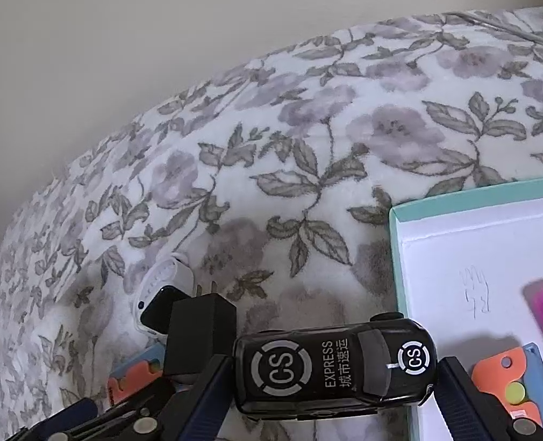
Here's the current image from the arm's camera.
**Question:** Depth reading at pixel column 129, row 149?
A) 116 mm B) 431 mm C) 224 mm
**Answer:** B)

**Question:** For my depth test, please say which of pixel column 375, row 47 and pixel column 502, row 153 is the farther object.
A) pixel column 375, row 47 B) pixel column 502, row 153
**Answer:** A)

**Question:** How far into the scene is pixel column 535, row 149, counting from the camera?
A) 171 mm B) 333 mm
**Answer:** A)

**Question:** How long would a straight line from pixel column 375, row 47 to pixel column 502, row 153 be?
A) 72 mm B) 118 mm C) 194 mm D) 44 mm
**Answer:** C)

